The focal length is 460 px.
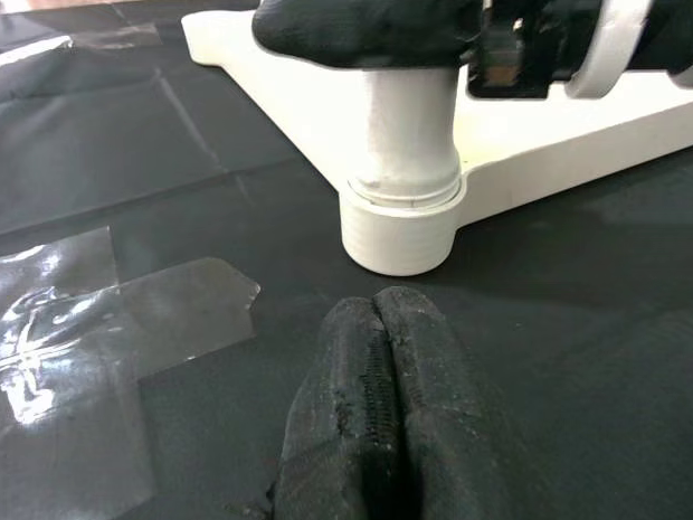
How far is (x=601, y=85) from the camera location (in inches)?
4.77

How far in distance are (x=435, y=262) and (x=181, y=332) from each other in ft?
0.349

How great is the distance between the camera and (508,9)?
0.398 ft

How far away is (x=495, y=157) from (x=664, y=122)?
114 millimetres

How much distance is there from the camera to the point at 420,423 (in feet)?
0.199

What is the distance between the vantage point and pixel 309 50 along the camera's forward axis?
122mm

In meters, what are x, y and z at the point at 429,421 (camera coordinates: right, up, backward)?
(0.011, -0.021, -0.060)

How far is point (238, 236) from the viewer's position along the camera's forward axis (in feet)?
0.726

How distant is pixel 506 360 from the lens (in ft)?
0.547

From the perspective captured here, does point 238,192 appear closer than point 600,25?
No

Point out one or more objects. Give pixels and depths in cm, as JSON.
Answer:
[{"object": "corner socket", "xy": [399, 219], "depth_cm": 16.9}]

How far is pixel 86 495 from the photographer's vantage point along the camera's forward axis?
0.133 m

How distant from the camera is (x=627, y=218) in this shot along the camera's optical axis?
0.228 metres

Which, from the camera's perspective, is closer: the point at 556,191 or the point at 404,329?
the point at 404,329

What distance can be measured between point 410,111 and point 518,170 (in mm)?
86

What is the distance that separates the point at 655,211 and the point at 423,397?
0.229m

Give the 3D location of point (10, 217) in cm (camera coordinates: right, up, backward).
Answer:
(-17.1, 2.2, -23.4)

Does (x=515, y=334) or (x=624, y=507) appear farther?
(x=515, y=334)
